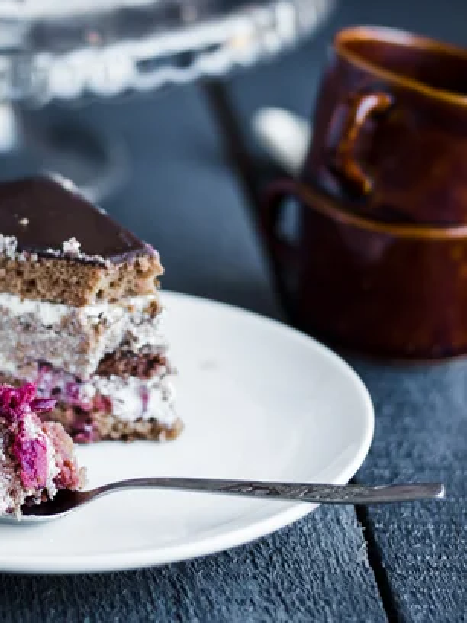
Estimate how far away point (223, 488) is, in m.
0.76
